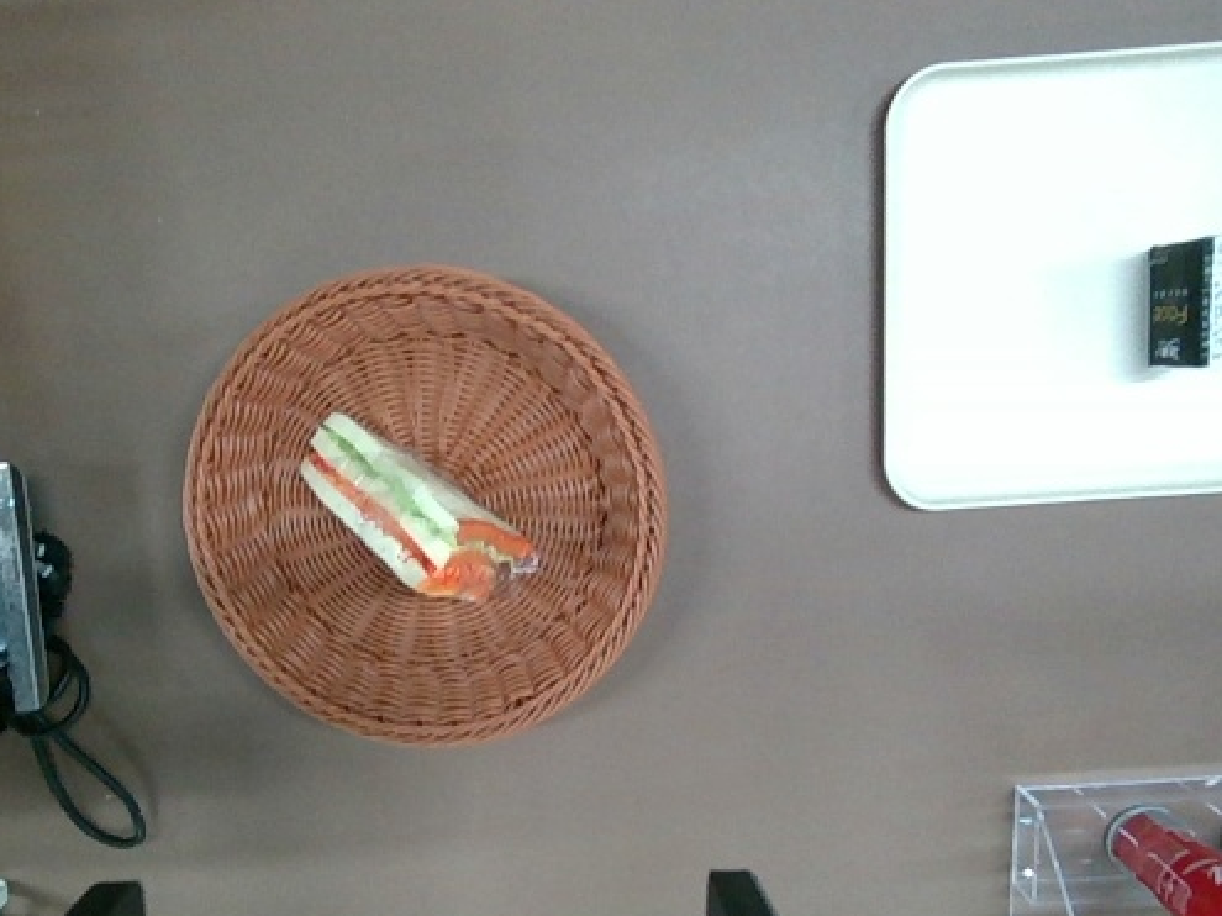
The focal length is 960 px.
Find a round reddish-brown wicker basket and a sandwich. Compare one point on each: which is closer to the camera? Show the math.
Round reddish-brown wicker basket: pixel (255, 583), depth ≈ 61.3 cm
Sandwich: pixel (411, 507), depth ≈ 52.4 cm
Compare the depths: 52.4 < 61.3
Closer: sandwich
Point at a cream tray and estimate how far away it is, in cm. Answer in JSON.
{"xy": [1001, 337], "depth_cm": 59.6}
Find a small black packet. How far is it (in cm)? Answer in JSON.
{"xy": [1196, 302], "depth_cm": 54.7}
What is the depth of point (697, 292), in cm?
59.5
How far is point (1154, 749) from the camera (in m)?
0.65
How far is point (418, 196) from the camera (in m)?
0.59
